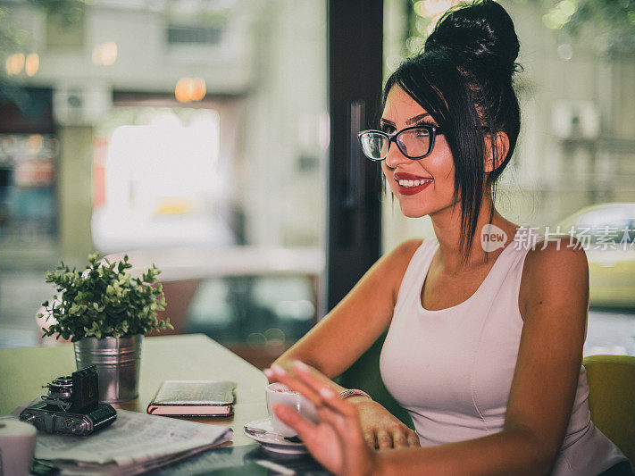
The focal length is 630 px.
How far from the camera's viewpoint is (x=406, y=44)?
2617 mm

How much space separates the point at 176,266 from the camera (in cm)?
359

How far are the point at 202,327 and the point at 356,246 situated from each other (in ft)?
3.64

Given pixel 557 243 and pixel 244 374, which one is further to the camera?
pixel 244 374

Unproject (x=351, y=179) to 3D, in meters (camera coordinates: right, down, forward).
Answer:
(0.13, -0.23, 2.50)

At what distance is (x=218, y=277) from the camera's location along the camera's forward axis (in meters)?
3.44

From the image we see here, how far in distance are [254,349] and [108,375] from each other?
6.51ft

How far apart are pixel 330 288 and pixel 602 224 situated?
3.85 feet

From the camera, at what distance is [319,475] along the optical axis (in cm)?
99

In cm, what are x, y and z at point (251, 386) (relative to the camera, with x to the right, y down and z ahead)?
(-16, 37, 158)

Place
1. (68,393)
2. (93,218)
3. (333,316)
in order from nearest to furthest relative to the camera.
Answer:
(68,393) → (333,316) → (93,218)

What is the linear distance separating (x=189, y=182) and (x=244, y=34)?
3.06ft

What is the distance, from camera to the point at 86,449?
3.41 ft

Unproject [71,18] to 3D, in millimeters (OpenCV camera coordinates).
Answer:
(-1149, -1024, 2968)

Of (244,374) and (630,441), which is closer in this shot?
(630,441)

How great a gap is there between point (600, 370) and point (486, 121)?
2.07 ft

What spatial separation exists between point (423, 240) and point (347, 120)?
91 cm

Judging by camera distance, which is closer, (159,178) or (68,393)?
(68,393)

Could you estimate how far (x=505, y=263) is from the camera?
138 centimetres

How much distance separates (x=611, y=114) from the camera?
2717mm

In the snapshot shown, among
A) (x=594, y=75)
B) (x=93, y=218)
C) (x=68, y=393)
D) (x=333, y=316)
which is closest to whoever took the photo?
(x=68, y=393)

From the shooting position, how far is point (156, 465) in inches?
39.6

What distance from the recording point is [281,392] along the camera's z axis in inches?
48.5
